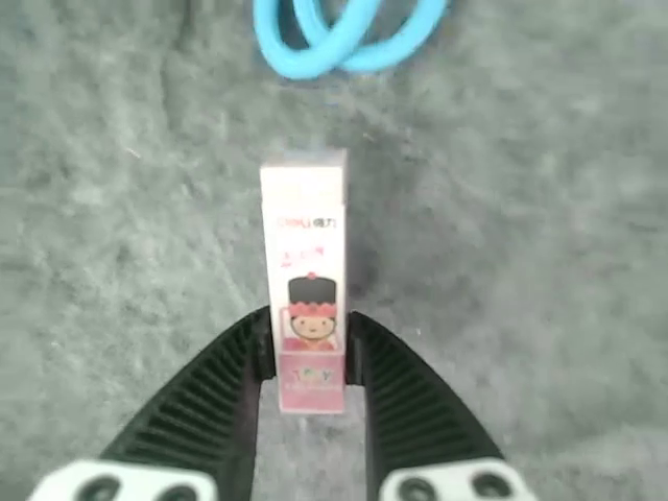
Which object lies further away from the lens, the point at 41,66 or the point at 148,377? The point at 148,377.
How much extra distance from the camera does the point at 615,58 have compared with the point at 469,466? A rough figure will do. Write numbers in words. Four centimetres.
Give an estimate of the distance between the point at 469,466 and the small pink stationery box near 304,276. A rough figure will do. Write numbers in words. Five centimetres.
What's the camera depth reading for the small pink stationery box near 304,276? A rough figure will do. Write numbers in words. Eleven centimetres.
